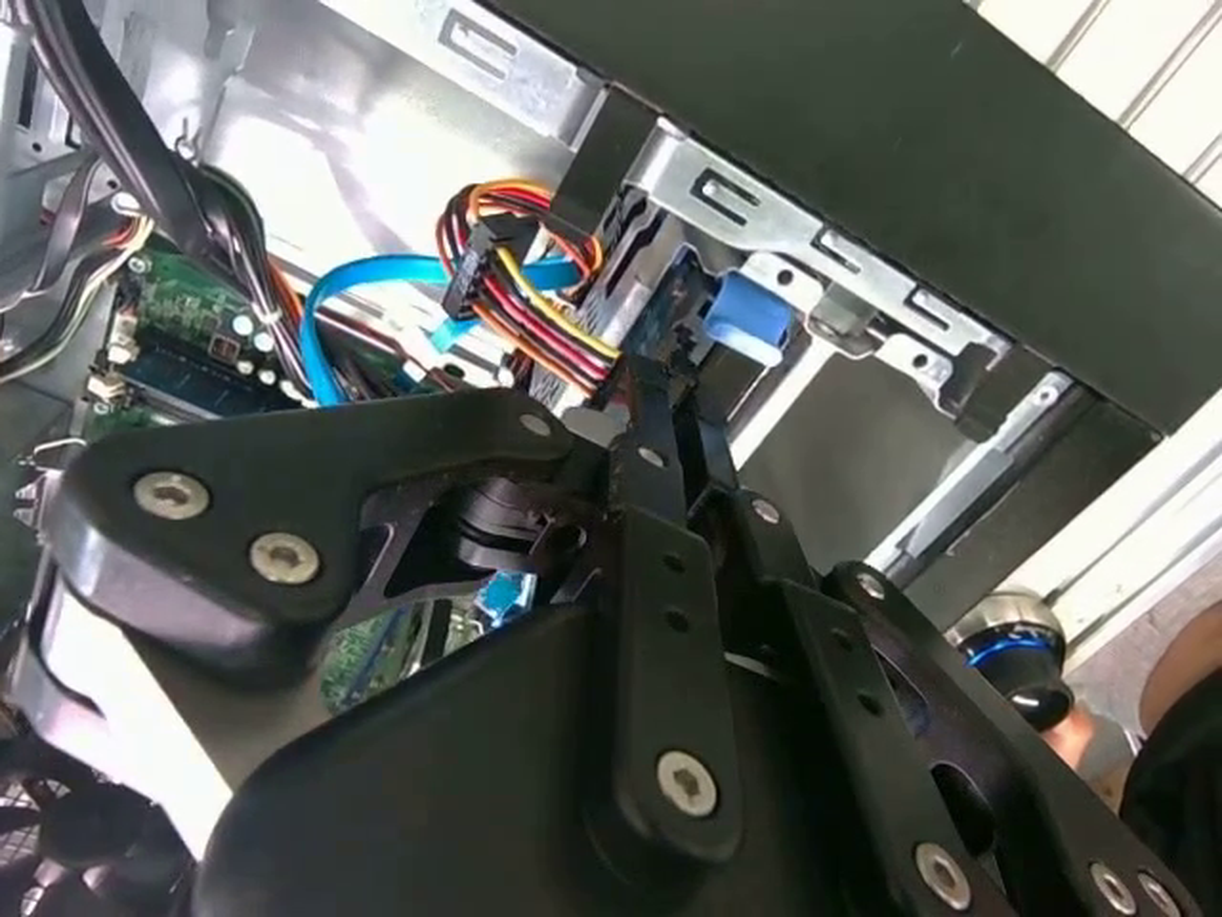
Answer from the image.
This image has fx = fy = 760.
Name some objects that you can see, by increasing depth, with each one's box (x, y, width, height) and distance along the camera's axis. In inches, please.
black cable bundle: [11, 0, 203, 262]; 5.9 in
multicolored power cable: [435, 180, 184, 214]; 6.1 in
black cable bundle: [0, 252, 113, 132]; 11.8 in
green motherboard: [80, 250, 340, 463]; 12.0 in
black cooling fan: [0, 736, 189, 181]; 12.6 in

